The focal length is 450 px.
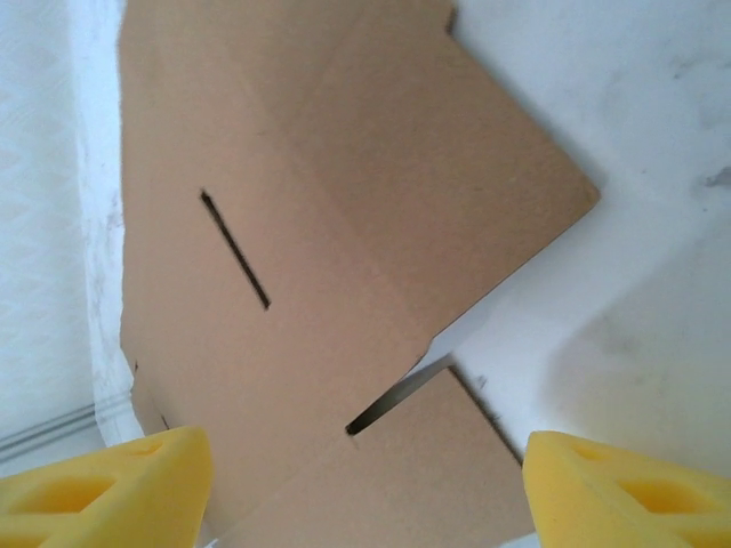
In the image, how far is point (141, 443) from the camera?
0.082 metres

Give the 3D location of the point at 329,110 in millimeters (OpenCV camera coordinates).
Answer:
(-10, -49, 131)

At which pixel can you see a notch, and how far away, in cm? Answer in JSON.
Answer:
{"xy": [375, 413], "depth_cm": 15.3}

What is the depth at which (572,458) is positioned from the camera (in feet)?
0.246

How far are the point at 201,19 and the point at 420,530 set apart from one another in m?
0.203

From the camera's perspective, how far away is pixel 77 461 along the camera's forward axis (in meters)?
0.074

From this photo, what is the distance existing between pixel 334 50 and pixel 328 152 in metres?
0.028

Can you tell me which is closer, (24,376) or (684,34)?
(684,34)

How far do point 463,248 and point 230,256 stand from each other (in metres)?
0.130

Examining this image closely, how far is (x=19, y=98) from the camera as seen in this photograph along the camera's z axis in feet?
1.178

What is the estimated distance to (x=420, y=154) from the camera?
110mm

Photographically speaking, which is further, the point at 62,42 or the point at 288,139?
the point at 62,42

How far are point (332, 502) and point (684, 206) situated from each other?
174mm

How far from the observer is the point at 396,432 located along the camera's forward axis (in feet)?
0.477

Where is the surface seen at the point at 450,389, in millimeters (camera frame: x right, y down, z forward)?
(23, 31, 123)

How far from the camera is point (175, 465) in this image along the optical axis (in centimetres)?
7.8

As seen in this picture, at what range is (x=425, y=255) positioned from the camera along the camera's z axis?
11.7 cm

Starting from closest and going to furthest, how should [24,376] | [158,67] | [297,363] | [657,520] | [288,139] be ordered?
[657,520]
[288,139]
[297,363]
[158,67]
[24,376]
